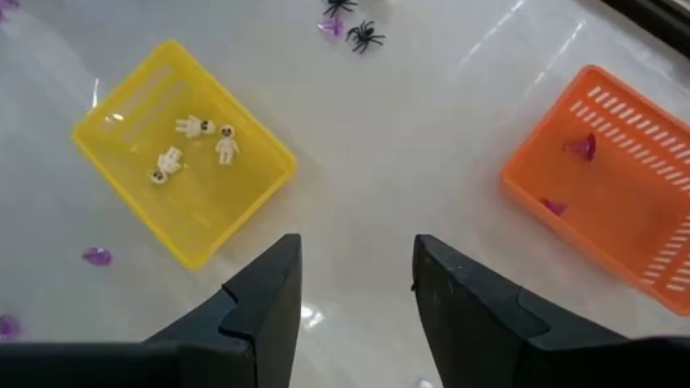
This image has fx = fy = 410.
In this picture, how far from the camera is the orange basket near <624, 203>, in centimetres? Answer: About 34.6 centimetres.
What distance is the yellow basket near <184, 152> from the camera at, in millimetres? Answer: 361 millimetres, roughly.
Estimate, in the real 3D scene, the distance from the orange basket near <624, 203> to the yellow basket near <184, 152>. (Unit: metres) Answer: I get 0.374 metres.
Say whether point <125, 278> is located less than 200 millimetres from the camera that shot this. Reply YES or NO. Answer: NO
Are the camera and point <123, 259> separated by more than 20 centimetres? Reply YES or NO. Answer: YES
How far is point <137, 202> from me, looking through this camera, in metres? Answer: About 0.307 metres.
